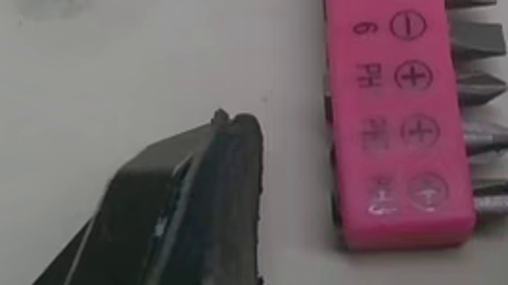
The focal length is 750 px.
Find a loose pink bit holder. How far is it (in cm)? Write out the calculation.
Pixel: (397, 81)
Edge pixels: (326, 86), (489, 74)
Size in pixels = √((489 - 326)² + (86 - 74)²) = 163 px
Physical size ≈ 2.3 cm
Depth = focal length · physical size / size in pixels = 750 · 2.3 / 163 = 10.6 cm
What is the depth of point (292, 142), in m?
0.103
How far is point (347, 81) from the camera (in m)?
0.096
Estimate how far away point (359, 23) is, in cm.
10.0
